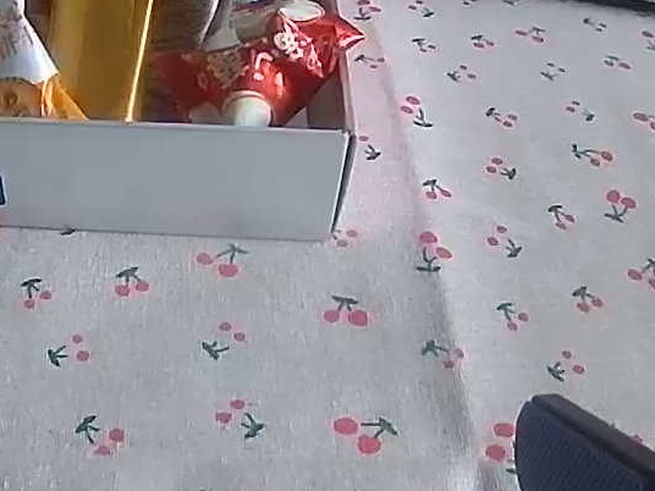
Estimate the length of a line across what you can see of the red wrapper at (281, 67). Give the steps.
Real size ≈ 6.7 cm
Edges: (176, 108), (361, 37)
Size in pixels = sqrt((361 - 176)^2 + (108 - 37)^2) = 198 px
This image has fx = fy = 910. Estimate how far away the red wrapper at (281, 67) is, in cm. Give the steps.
Distance from the camera = focal length * real size / size in pixels = 910 * 6.7 / 198 = 30.8 cm
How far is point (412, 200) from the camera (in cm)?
32.6
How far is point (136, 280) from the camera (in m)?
0.29
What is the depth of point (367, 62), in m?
0.39
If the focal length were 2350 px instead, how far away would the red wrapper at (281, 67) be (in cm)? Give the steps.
Distance from the camera = focal length * real size / size in pixels = 2350 * 6.7 / 198 = 79.5 cm
